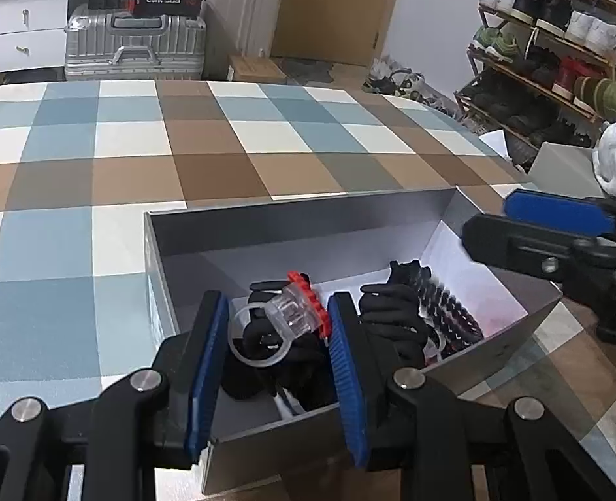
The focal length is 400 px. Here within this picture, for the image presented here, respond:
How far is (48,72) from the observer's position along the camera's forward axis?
3.924 feet

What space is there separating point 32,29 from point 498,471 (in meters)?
1.64

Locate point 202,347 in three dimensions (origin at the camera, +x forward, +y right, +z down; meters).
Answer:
(0.090, -0.024, 0.023)

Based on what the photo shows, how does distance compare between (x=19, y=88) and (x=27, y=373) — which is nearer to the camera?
(x=27, y=373)

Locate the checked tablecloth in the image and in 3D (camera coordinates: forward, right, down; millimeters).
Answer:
(121,165), at (276, -141, -63)

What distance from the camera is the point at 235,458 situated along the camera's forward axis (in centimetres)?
10.9

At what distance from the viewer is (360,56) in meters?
2.24

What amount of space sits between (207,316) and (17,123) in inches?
12.76

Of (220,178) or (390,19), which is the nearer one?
(220,178)

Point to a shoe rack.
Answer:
[551, 39]

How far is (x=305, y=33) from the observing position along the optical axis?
1.99 meters

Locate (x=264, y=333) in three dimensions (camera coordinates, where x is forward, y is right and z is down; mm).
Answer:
(154, -16, 33)

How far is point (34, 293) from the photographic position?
0.573ft

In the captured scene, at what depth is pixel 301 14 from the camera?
1.90 m

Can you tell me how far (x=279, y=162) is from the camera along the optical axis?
33.3 cm

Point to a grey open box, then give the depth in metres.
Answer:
[303,216], 0.192 metres

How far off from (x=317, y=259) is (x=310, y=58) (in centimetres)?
219.1

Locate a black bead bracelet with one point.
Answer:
(446,315)

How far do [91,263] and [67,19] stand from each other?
4.653ft

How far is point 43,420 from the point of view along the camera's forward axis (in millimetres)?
62
